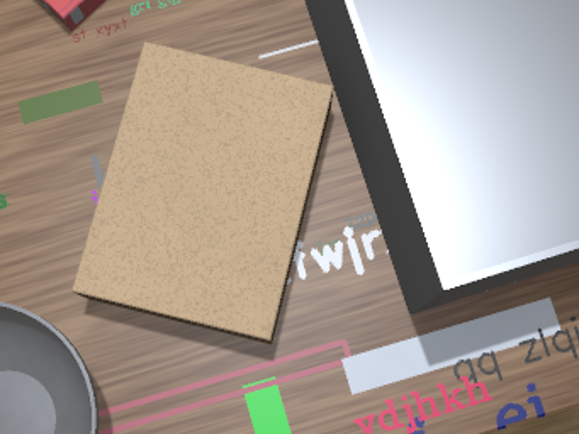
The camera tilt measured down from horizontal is 79°.
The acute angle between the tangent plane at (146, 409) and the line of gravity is 90°.
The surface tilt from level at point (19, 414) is 0°.
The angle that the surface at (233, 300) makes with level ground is 0°.
